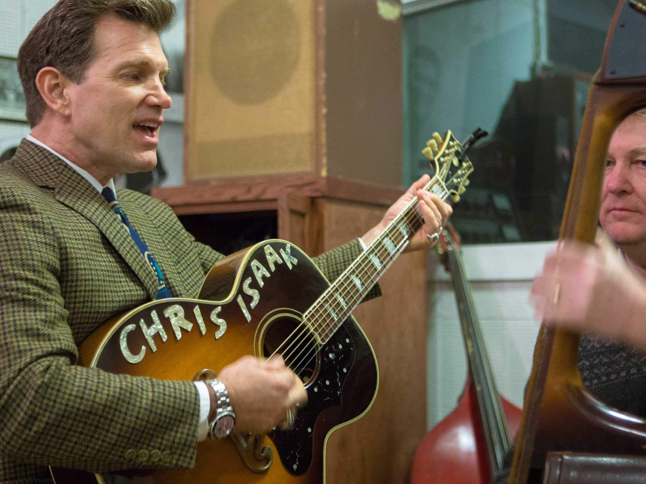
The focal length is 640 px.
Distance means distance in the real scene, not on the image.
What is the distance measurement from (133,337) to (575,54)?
1776 mm

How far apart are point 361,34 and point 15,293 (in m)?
1.33

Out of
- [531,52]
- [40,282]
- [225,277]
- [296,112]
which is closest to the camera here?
[40,282]

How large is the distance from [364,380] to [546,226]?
1.12m

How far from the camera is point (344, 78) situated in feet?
6.04

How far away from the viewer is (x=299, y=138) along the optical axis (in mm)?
1791

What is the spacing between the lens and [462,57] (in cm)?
239

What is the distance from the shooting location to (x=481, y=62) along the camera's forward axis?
235 centimetres

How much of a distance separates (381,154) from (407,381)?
28.7 inches

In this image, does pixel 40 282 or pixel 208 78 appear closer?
pixel 40 282

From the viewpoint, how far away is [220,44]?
1.93m

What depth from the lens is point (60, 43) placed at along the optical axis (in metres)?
1.25

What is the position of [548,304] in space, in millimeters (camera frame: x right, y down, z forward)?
(242, 67, 677)

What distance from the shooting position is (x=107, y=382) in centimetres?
94

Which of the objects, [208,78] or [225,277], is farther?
[208,78]

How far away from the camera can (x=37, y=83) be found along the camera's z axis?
127cm

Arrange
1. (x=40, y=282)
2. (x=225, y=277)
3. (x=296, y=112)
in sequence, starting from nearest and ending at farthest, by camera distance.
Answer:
(x=40, y=282) → (x=225, y=277) → (x=296, y=112)

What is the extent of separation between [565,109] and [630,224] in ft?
3.77

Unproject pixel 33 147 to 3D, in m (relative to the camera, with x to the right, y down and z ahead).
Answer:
(-0.56, -0.18, 1.24)

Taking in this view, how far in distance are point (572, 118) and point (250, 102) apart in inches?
42.4

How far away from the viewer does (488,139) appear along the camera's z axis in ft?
7.49

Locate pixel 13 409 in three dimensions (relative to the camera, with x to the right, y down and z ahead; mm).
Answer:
(-434, 236, 908)

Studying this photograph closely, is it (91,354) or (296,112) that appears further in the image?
(296,112)
